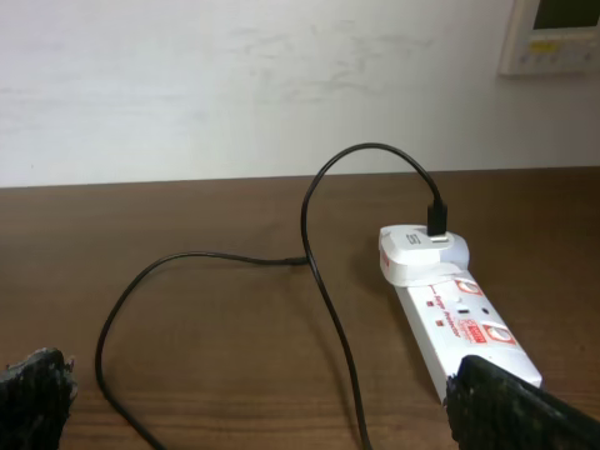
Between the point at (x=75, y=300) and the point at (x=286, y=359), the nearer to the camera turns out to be the point at (x=286, y=359).
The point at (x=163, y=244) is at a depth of 18.1 inches.
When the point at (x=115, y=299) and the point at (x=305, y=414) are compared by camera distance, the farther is the point at (x=115, y=299).
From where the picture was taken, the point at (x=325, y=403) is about 11.2 inches away.
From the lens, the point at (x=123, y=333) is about 13.3 inches away.
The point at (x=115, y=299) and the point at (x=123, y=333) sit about 1.9 inches from each other.
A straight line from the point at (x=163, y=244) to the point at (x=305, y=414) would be 10.5 inches long.
